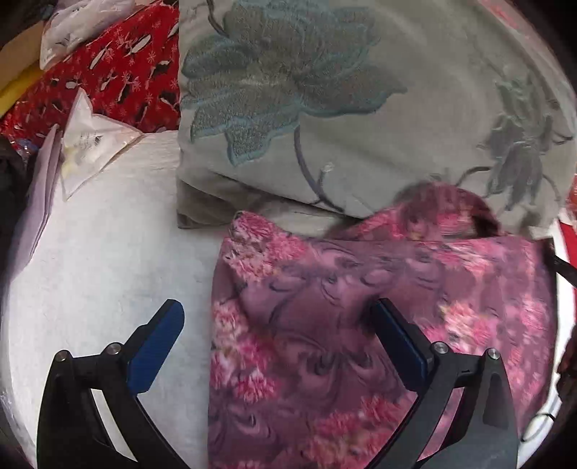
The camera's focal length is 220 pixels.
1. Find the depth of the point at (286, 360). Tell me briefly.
Relative to the camera, the point at (286, 360) sits at a depth of 10.9 centimeters.
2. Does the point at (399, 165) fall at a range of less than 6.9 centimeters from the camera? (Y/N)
N
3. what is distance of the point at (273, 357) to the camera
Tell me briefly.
The depth of the point at (273, 357) is 11.1 centimeters.
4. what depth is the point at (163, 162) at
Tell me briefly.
The camera sees the point at (163, 162) at a depth of 22.7 centimeters.
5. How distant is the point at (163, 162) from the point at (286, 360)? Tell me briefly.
Measured in 3D, the distance from the point at (286, 360) to the point at (163, 162) is 24.2 centimeters.
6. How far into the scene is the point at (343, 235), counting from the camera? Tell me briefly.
The estimated depth of the point at (343, 235) from the camera is 15.1 centimeters.
